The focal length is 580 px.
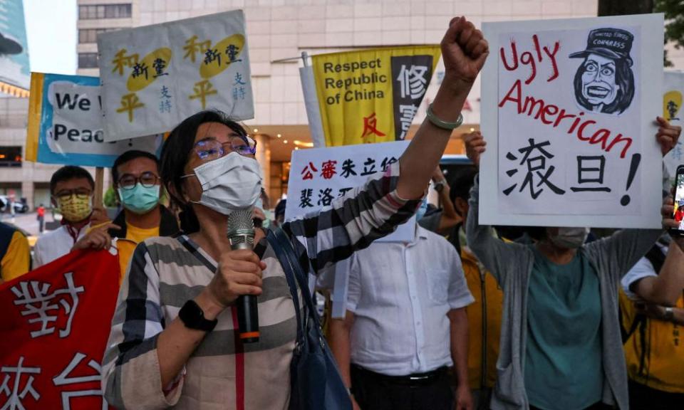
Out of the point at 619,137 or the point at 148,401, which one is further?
the point at 619,137

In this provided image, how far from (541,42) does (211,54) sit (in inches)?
83.0

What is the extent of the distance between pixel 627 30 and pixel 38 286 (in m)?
2.90

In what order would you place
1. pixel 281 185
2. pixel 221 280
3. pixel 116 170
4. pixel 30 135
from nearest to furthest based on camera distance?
pixel 221 280 → pixel 116 170 → pixel 30 135 → pixel 281 185

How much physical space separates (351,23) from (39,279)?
26.4 m

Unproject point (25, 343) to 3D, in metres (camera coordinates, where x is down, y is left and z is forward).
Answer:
(0.63, 1.45, 2.64)

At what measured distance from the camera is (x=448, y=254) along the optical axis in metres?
3.22

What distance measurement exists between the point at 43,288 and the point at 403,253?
177 cm

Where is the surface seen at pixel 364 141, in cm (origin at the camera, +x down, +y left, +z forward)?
(-42, -15, 379)

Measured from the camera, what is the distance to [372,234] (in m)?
1.85

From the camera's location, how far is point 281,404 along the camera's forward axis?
1597 mm

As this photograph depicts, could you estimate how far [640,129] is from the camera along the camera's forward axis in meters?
2.58

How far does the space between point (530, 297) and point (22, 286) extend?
240 centimetres

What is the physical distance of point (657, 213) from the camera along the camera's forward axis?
2.54 m

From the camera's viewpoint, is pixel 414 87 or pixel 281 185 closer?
pixel 414 87

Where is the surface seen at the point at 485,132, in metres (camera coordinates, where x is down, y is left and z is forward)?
(-0.33, -0.66, 2.66)

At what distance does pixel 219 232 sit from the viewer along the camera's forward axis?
5.64 feet

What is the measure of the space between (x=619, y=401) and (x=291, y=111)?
2487cm

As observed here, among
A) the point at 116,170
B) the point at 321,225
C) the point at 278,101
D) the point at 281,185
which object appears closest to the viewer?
the point at 321,225

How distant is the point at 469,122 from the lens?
2602cm

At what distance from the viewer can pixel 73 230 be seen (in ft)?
12.1

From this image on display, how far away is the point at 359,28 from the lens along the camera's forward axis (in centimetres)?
2727

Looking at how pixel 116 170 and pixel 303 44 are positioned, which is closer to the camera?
pixel 116 170
